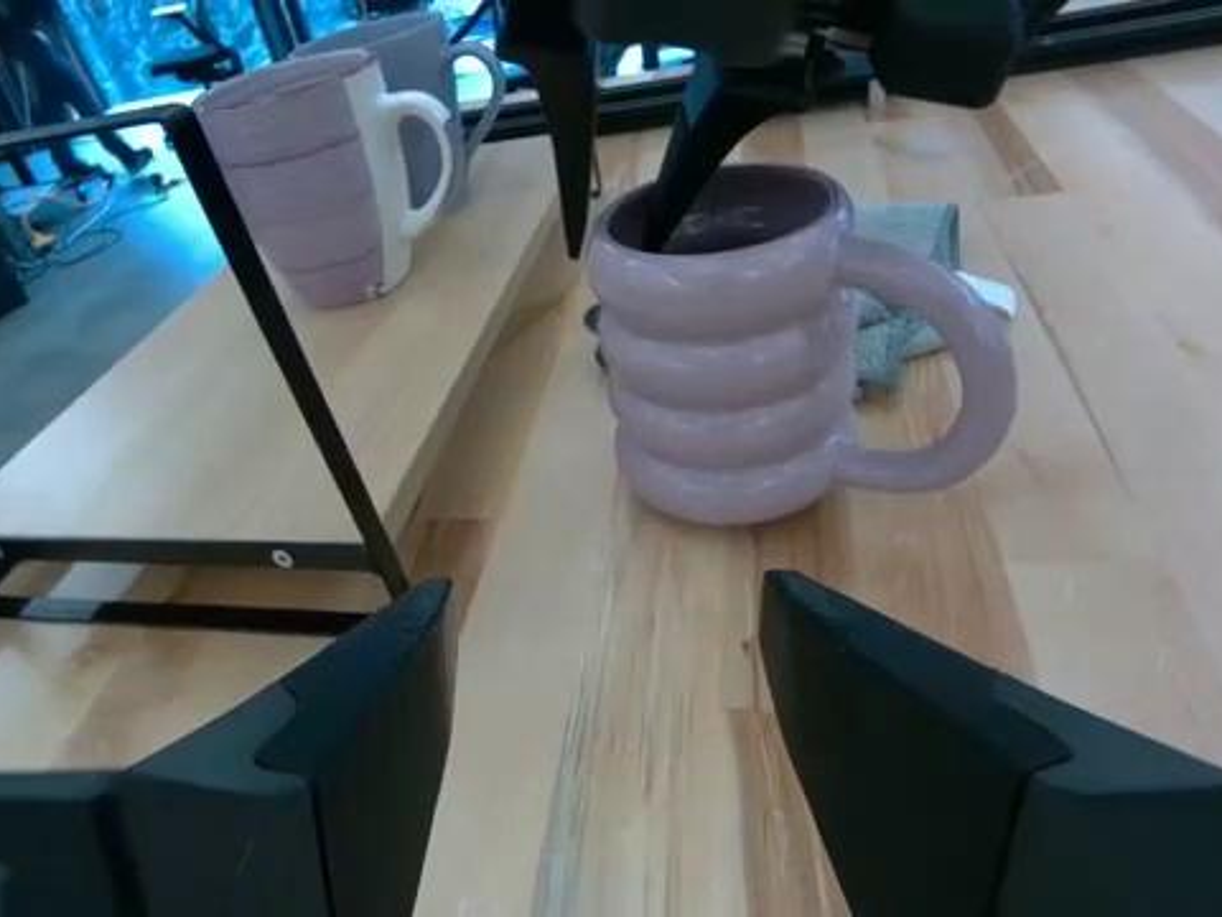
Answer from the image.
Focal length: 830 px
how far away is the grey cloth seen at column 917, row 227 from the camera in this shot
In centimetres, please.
41.3

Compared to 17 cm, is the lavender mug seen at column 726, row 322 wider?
No.

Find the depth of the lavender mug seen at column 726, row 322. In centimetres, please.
24.3

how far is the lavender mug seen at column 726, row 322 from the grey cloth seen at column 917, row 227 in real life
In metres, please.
0.233

